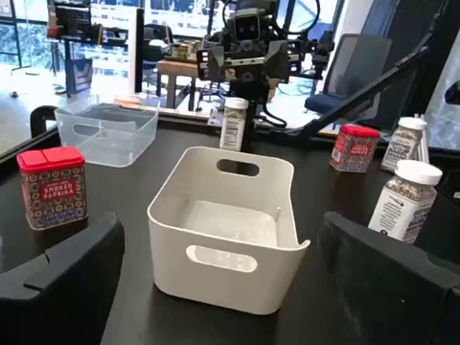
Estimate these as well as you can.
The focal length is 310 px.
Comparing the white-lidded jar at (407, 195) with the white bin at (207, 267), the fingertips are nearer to the white bin.
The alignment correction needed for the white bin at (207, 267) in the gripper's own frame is 0.1 inches to the right and 4.8 inches down.
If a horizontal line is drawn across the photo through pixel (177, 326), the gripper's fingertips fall above it.
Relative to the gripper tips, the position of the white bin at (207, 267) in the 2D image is lower.
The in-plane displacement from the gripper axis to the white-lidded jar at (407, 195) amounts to 9.6 inches to the right and 3.6 inches down.
